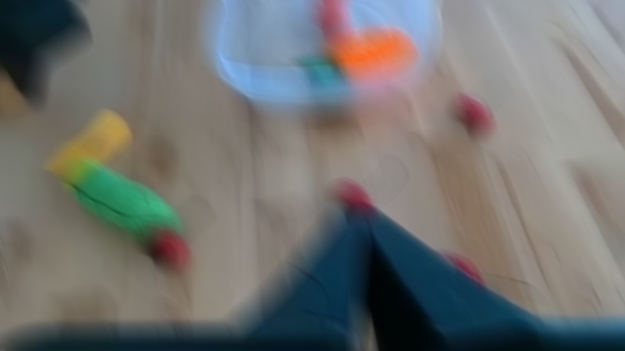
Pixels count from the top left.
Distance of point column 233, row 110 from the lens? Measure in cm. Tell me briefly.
Roughly 39.0 cm from the viewpoint.
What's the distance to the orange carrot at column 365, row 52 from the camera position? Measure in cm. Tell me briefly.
Somewhere near 35.3 cm.
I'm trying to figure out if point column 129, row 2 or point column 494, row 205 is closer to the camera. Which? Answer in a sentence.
Point column 494, row 205 is the nearer one.
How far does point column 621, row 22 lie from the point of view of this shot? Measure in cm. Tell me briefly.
Somewhere near 39.5 cm.
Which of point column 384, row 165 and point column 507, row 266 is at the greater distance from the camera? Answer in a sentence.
Point column 384, row 165 is further away.
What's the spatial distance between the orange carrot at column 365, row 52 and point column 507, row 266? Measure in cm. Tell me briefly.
Close to 18.0 cm.
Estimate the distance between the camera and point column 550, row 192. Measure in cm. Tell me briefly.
About 31.9 cm from the camera.
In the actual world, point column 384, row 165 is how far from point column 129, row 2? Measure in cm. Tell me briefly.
Straight line: 33.8 cm.
